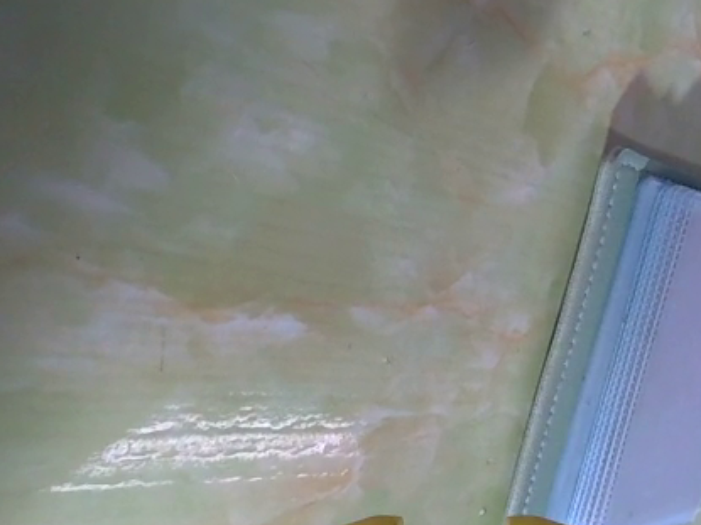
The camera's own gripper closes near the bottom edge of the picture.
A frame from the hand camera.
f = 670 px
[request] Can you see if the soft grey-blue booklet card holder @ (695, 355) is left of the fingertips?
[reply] no
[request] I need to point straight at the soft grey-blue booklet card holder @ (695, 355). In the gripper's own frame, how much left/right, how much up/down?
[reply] right 2.5 inches, down 1.1 inches
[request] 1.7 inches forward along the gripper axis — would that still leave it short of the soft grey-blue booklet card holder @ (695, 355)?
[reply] yes
